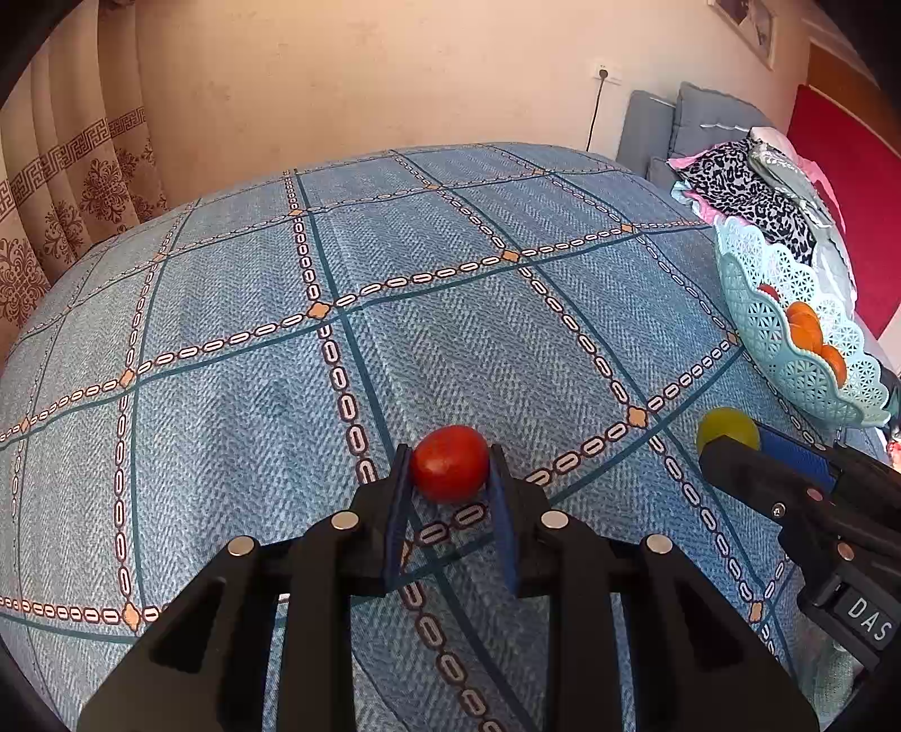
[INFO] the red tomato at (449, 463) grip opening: 2.5 centimetres
